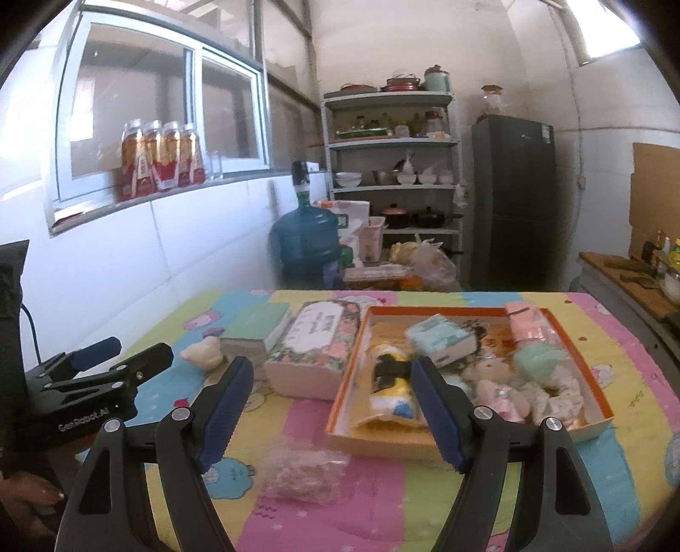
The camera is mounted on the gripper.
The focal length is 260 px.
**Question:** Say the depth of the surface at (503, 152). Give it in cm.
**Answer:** Estimated at 131.0 centimeters.

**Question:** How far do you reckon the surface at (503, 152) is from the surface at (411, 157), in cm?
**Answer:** ~78.1 centimeters

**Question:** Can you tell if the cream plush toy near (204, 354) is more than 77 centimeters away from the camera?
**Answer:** nope

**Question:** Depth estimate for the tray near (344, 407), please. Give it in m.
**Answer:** Estimated at 0.246 meters.

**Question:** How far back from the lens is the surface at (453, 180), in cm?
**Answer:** Close to 168.1 centimeters.

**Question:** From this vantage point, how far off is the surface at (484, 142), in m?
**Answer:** 1.429 meters or so.

